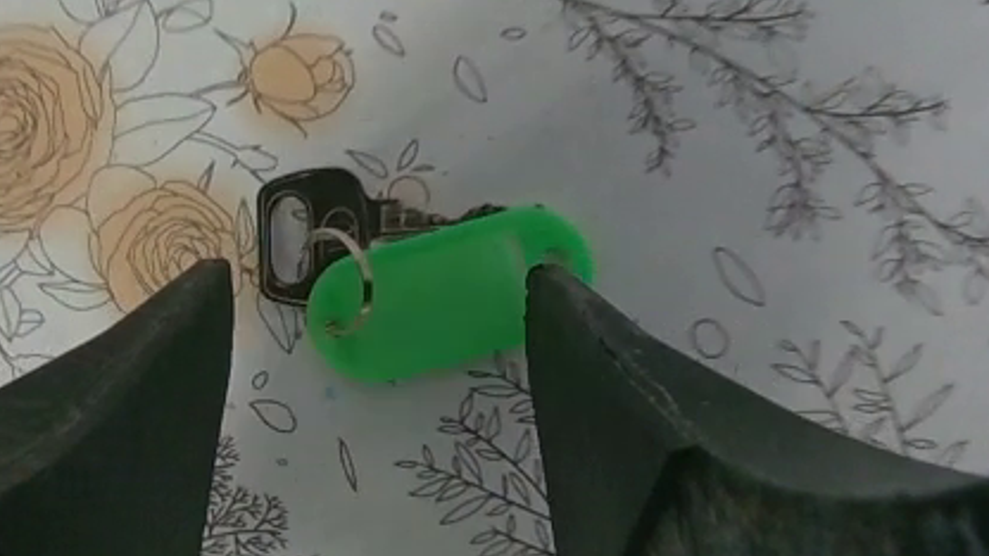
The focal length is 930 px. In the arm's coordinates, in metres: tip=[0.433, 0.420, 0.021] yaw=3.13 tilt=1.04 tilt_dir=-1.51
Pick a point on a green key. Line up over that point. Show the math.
Green key: at (424, 302)
Spot straight below the gripper: (383, 287)
Gap right in the picture ≈ 0.007 m
Gap up in the picture ≈ -0.003 m
Picture right, in the arm's axes = (cos(yaw), sin(yaw)) = (cos(3.13), sin(3.13)) = (-1.000, 0.012)
Picture up, in the arm's axes = (-sin(yaw), cos(yaw)) = (-0.012, -1.000)
Move = gap right × picture right + gap up × picture up = 0.007 × (-1.000, 0.012) + (-0.003) × (-0.012, -1.000) = (-0.007, 0.003) m
New position = tip + move = (0.433, 0.420) + (-0.007, 0.003) = (0.426, 0.423) m
Distance to move = √((-0.007)² + 0.003²) = 0.008 m
Already lined up (within 0.02 m)? 0.008 < 0.02, so yes
